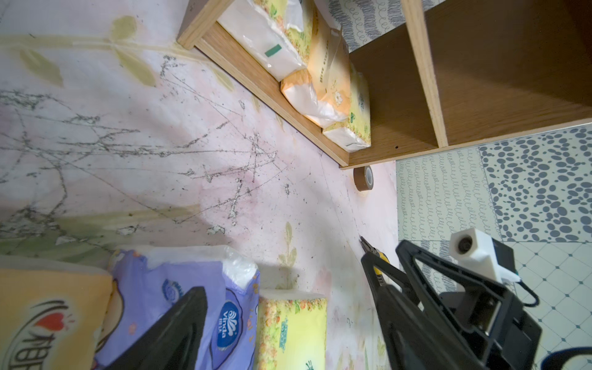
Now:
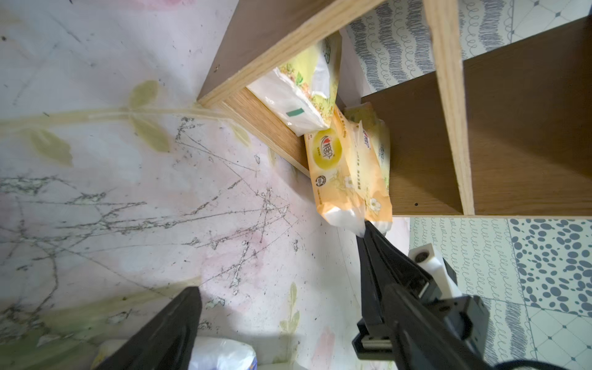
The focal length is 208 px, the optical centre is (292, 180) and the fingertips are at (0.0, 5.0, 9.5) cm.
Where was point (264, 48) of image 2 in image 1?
out of view
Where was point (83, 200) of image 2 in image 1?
[79, 121]
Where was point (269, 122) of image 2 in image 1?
[249, 66]
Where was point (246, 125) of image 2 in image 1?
[227, 67]
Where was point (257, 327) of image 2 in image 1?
[258, 257]
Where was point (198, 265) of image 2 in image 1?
[196, 195]
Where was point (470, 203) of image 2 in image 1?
[443, 134]
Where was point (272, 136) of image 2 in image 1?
[254, 79]
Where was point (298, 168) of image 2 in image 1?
[282, 117]
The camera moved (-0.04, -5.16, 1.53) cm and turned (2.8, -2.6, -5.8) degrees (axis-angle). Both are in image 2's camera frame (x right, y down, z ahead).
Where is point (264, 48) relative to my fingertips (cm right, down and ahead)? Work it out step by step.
Same point in image 1: out of view, so can't triangulate
Depth ≈ 12.4 cm
Right of the camera ≈ -1.6 cm
Down from the camera ≈ -7.3 cm
From the fingertips = (right, down, depth) − fingertips = (-1.6, -7.3, 12.4) − (0.0, 5.0, 9.5) = (-1.6, -12.3, 2.9) cm
Between the fingers? no
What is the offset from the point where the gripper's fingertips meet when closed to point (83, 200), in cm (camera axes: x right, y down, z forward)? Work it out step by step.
Same point in image 1: (79, 121)
Lens distortion: small
Without the rotation = (79, 121) rotated by (-2.8, 2.6, 5.8) degrees = (106, 115)
Disparity in y = 115 − 200 = -85 px
Pixels from centre = 115 − 180 = -65 px
Depth = (focal length × move down − pixels from centre × move ahead) / disparity = (208 × (-5.16) − (-65) × 1.53) / (-85) = (-1073.28 − (-99.45)) / (-85) = -973.83 / (-85) = 11.5 cm
Right of the camera = (x − centre x) × depth / focal length = (83 − 292) × 11.5 / 208 = -11.6 cm
Down from the camera = (y − centre y) × depth / focal length = (200 − 180) × 11.5 / 208 = 1.1 cm
From the fingertips = (right, down, depth) − fingertips = (-11.6, 1.1, 11.5) − (0.0, 5.0, 9.5) = (-11.6, -3.9, 2.0) cm
Between the fingers? no
